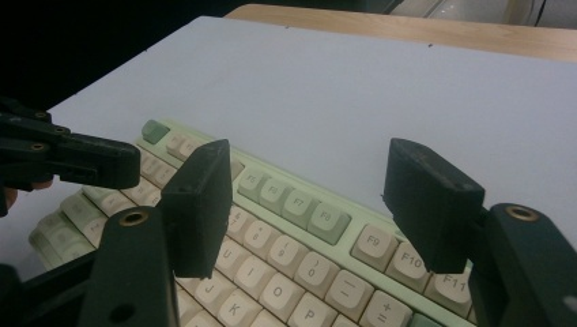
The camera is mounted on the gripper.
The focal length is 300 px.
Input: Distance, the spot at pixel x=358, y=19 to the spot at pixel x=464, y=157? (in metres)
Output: Around 0.293m.
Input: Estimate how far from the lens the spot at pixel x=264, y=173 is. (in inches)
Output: Around 7.6in.
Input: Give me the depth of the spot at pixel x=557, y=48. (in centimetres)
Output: Around 29.1cm.
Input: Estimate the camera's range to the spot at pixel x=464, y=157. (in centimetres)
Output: Around 21.4cm.
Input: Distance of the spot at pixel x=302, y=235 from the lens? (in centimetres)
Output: Around 16.6cm.
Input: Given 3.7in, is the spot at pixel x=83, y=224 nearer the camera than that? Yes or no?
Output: No.
